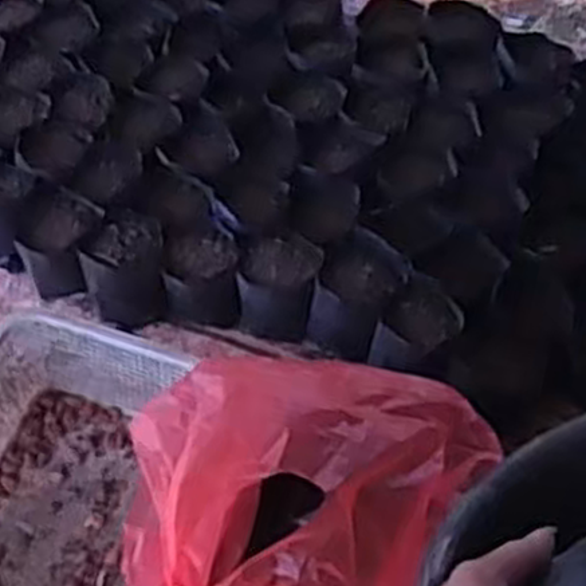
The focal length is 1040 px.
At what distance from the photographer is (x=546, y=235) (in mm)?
820

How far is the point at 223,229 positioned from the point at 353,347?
14.1cm

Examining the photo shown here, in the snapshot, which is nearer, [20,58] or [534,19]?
[20,58]

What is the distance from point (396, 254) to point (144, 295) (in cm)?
20.2

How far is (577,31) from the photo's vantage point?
100.03 inches

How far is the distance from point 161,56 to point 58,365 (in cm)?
31.2

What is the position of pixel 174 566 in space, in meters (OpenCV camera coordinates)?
(-0.063, 0.147, 0.548)

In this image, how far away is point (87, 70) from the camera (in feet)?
3.074

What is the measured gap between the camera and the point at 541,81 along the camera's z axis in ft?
3.033

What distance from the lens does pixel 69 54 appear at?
95.0 centimetres

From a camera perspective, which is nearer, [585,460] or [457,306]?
[585,460]

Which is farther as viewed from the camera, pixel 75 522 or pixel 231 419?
pixel 75 522

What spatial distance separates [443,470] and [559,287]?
22.9cm

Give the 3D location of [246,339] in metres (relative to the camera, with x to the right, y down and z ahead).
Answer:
(-0.039, 0.039, 0.851)

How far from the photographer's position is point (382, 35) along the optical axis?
962 millimetres

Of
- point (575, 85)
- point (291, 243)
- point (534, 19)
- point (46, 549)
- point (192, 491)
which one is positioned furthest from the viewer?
point (534, 19)

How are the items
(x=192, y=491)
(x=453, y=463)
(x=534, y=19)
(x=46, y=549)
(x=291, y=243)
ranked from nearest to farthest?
1. (x=192, y=491)
2. (x=453, y=463)
3. (x=46, y=549)
4. (x=291, y=243)
5. (x=534, y=19)

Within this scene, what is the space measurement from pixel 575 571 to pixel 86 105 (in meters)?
0.617

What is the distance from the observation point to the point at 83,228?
2.740 ft

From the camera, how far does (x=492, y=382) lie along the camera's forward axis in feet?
2.468

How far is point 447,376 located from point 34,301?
0.360 meters

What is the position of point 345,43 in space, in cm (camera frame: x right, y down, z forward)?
(4.6, -22.2, 95.4)

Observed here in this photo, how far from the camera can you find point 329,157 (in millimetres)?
869
